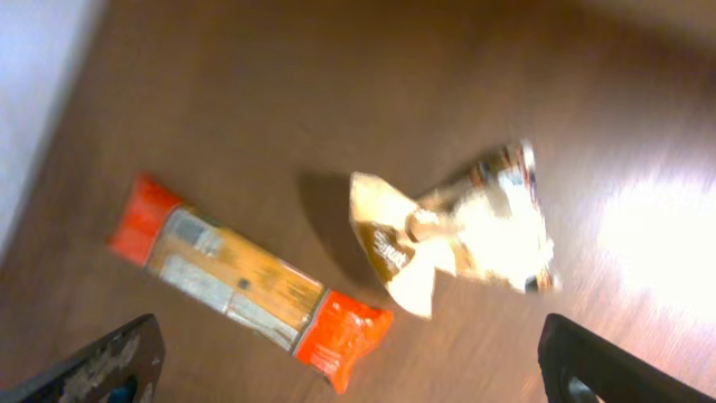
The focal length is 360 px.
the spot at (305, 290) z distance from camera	36 cm.
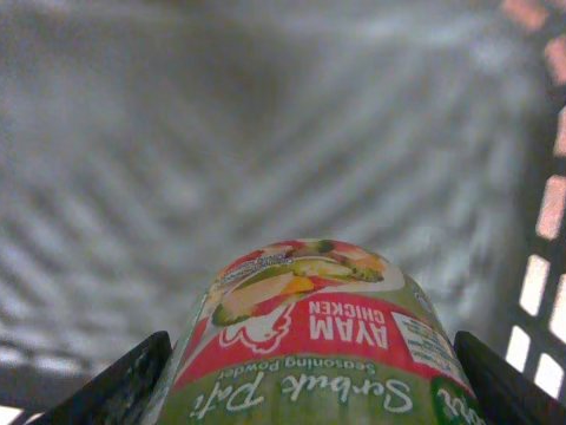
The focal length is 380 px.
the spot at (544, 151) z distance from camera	16 cm.
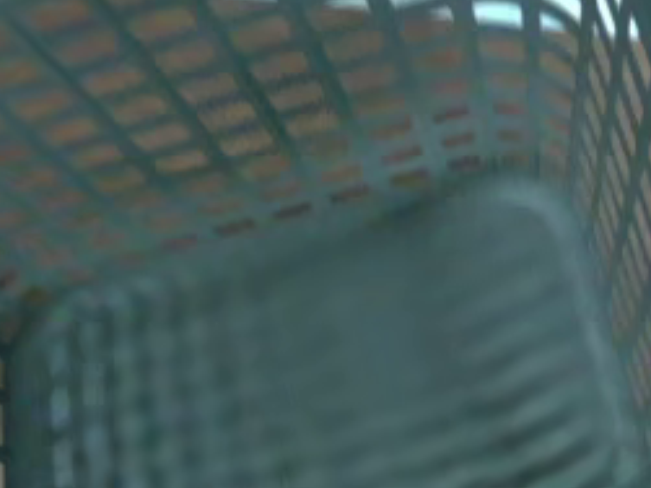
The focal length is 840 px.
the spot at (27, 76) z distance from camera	40 cm.
